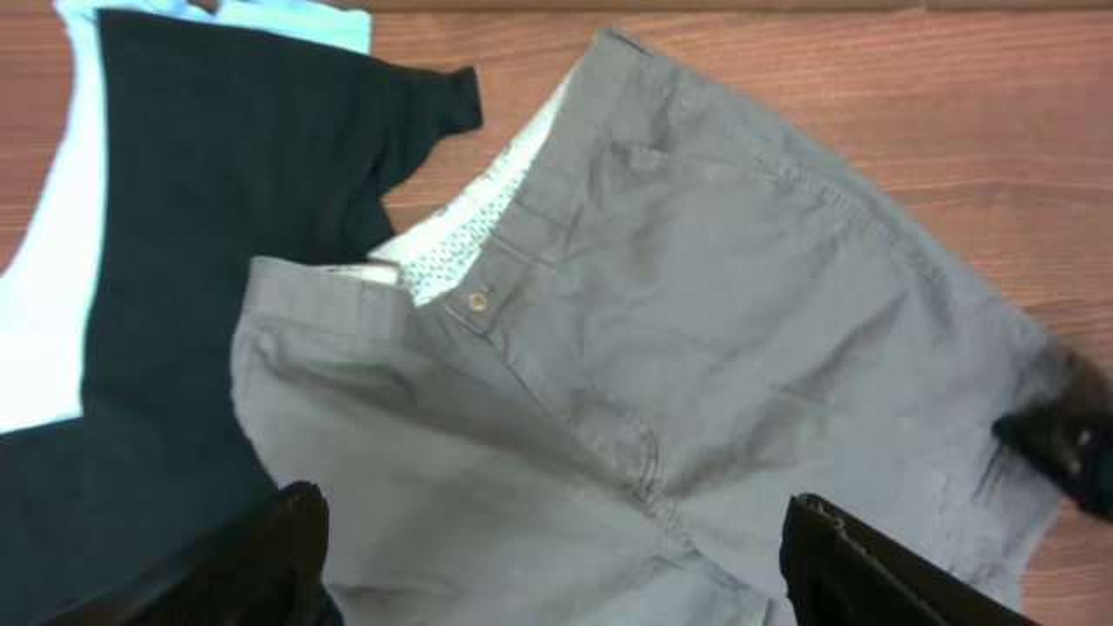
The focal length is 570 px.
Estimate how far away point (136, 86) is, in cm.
40.7
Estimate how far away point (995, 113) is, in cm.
48.2
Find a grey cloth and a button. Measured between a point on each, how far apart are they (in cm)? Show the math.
Grey cloth: pixel (713, 345), depth: about 44.6 cm
Button: pixel (477, 301), depth: about 44.0 cm
Offset across the image: about 18.9 cm
Depth offset = 44.6 - 44.0 = 0.6 cm
Distance = sqrt(offset across the image^2 + depth offset^2) = sqrt(18.9^2 + 0.6^2) = 18.9 cm
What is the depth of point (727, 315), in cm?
45.0
